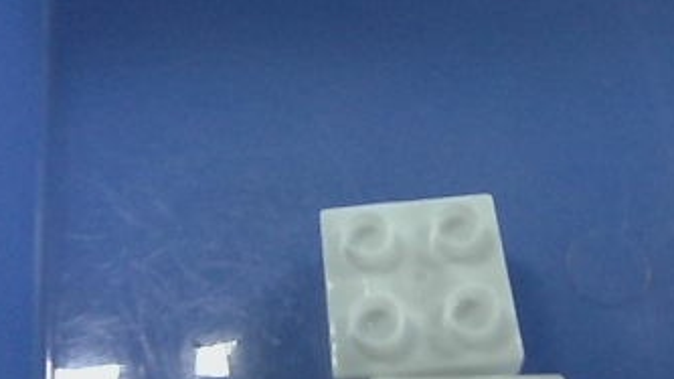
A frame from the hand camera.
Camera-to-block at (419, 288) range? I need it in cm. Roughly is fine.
16
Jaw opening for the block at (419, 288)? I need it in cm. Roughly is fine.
3
